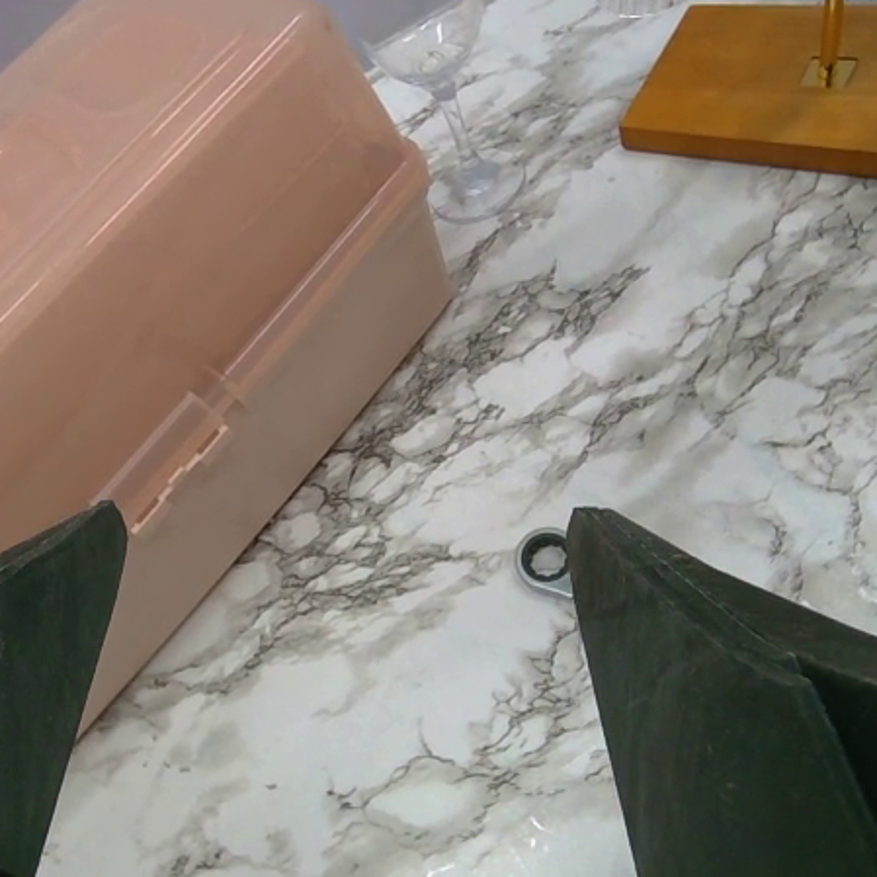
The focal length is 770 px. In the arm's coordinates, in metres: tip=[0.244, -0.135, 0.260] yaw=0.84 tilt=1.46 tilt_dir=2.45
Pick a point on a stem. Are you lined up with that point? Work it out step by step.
Stem: at (448, 92)
Spot straight below the gripper: (566, 757)
Gap right in the picture ~ -0.007 m
Gap up in the picture ~ 0.375 m
Picture right, in the arm's axes = (cos(yaw), sin(yaw)) = (cos(0.84), sin(0.84)) = (0.667, 0.745)
Picture up, in the arm's axes = (-sin(yaw), cos(yaw)) = (-0.745, 0.667)
Move = gap right * picture right + gap up * picture up = -0.007 * (0.667, 0.745) + 0.375 * (-0.745, 0.667) = (-0.284, 0.245) m
Goal = tip + move = (0.244, -0.135) + (-0.284, 0.245) = (-0.040, 0.110) m
Distance to move = sqrt((-0.284)**2 + 0.245**2) = 0.375 m
Lined up (within 0.02 m)? 0.375 >= 0.02, so no
